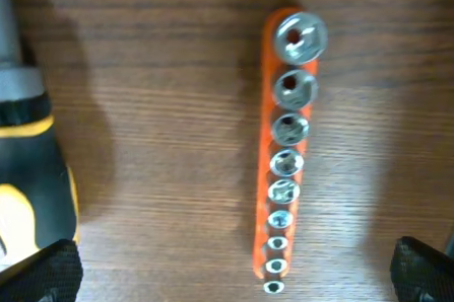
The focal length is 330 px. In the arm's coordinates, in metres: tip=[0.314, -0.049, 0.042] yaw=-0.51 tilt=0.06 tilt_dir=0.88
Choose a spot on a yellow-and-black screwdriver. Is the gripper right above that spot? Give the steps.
Yellow-and-black screwdriver: at (19, 149)
Going straight down, the gripper lands at: (235, 169)
Error right in the image ~ -0.074 m
Error up in the image ~ 0.020 m
Image right, in the arm's axes = (cos(yaw), sin(yaw)) = (cos(-0.51), sin(-0.51)) = (0.873, -0.488)
Image up, in the arm's axes = (-sin(yaw), cos(yaw)) = (0.488, 0.873)
Move = error right * image right + error up * image up = -0.074 * (0.873, -0.488) + 0.020 * (0.488, 0.873) = (-0.055, 0.054) m
Goal = tip + move = (0.314, -0.049) + (-0.055, 0.054) = (0.259, 0.005) m
Distance to move = sqrt((-0.055)**2 + 0.054**2) = 0.077 m
Lined up (within 0.02 m)? 0.077 >= 0.02, so no
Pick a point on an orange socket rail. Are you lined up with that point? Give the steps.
Orange socket rail: at (287, 149)
Going straight down, the gripper lands at: (235, 169)
Error right in the image ~ 0.019 m
Error up in the image ~ 0.019 m
Image right, in the arm's axes = (cos(yaw), sin(yaw)) = (cos(-0.51), sin(-0.51)) = (0.873, -0.488)
Image up, in the arm's axes = (-sin(yaw), cos(yaw)) = (0.488, 0.873)
Move = error right * image right + error up * image up = 0.019 * (0.873, -0.488) + 0.019 * (0.488, 0.873) = (0.026, 0.007) m
Goal = tip + move = (0.314, -0.049) + (0.026, 0.007) = (0.340, -0.042) m
Distance to move = sqrt(0.026**2 + 0.007**2) = 0.027 m
Lined up (within 0.02 m)? 0.027 >= 0.02, so no
